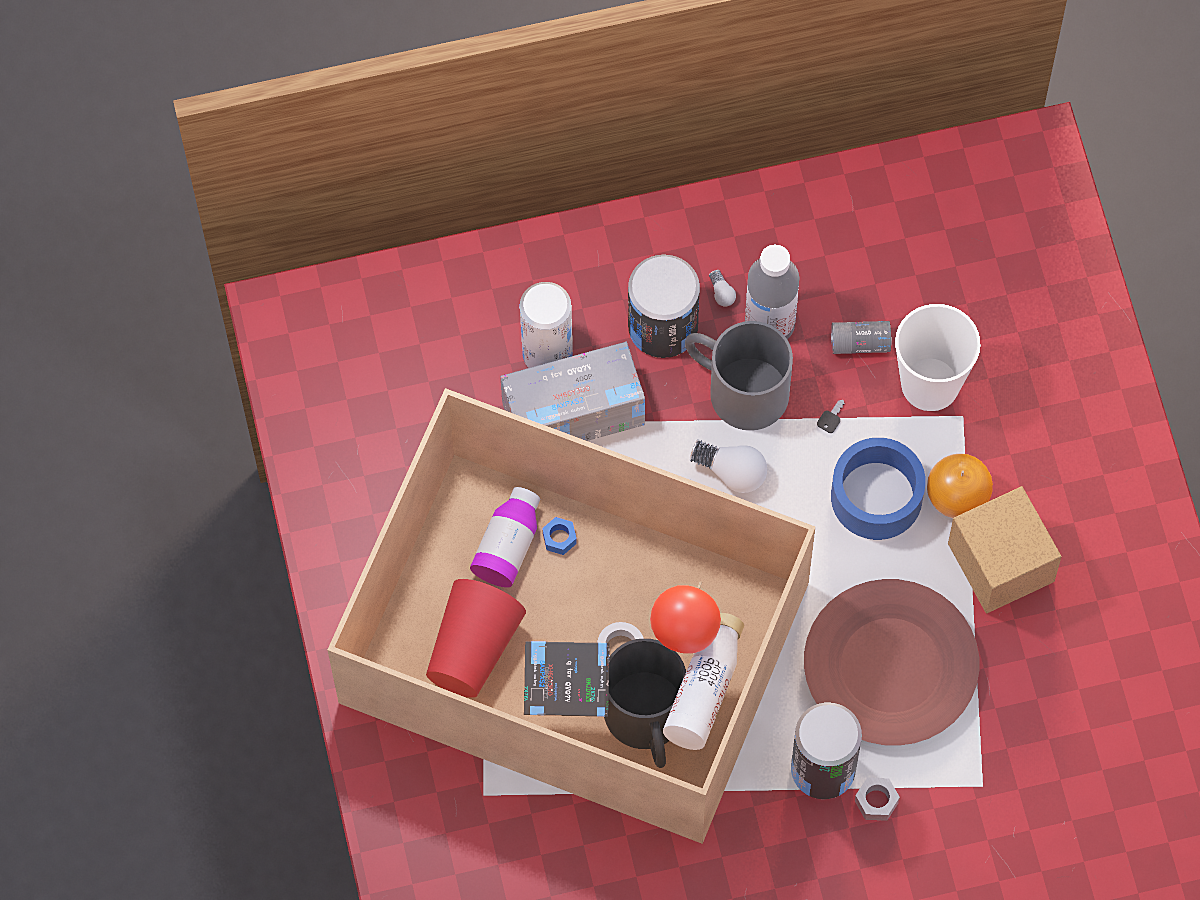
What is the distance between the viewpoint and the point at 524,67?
14.056 ft

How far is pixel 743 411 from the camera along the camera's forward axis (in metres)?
4.296

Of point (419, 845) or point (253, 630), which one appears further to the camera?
point (253, 630)

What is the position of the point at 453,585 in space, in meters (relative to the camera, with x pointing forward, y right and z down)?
(4.222, -0.149, 0.138)

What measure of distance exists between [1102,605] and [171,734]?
1315 mm

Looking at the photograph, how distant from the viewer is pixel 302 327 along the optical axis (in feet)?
14.402

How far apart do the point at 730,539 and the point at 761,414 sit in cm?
15.0

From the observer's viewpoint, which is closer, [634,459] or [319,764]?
[634,459]

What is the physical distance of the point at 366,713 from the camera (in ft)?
13.878

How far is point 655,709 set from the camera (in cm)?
422.5

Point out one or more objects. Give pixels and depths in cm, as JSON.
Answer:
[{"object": "bulb", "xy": [722, 289], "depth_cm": 437.9}, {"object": "cup", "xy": [472, 636], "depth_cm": 418.1}]

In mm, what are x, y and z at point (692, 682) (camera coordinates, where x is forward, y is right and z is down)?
(4096, 91, 230)

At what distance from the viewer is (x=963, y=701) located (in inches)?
166.04

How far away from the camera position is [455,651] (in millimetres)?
4178

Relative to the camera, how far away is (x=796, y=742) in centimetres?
409.5

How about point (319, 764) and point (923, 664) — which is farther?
point (319, 764)

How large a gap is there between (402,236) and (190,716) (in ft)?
2.563

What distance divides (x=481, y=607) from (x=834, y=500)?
0.390 meters
